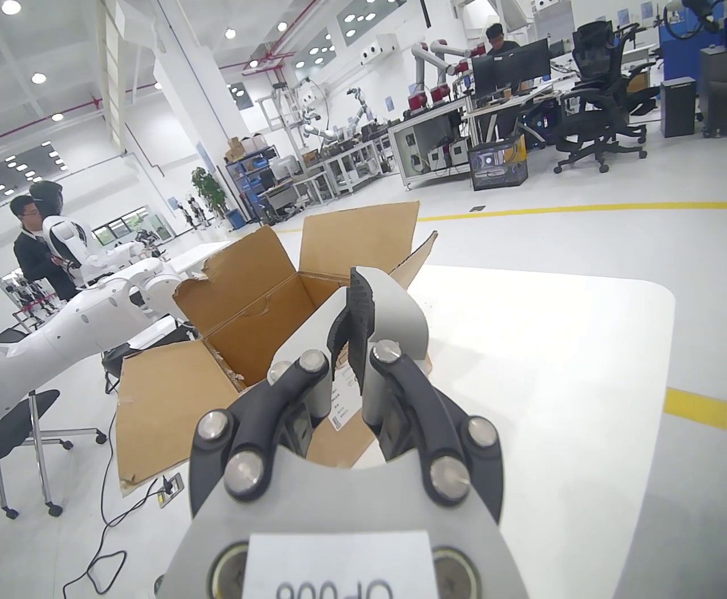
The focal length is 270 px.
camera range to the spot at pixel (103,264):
166.3 cm
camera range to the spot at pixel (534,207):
208.6 cm
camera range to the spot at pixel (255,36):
563.3 cm
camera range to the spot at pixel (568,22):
414.1 cm
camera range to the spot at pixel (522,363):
38.5 cm
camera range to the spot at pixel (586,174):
219.6 cm
